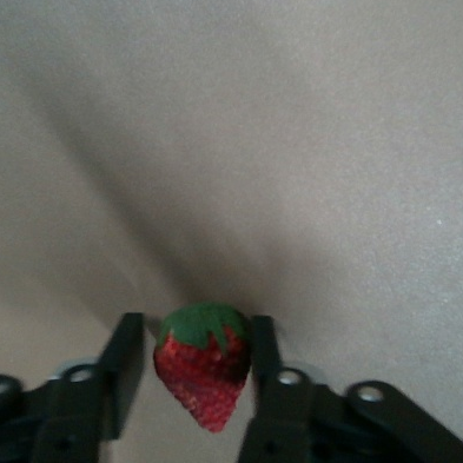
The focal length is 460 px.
the held strawberry aperture needed ... 3.1 cm.
the held strawberry depth ... 13.7 cm.
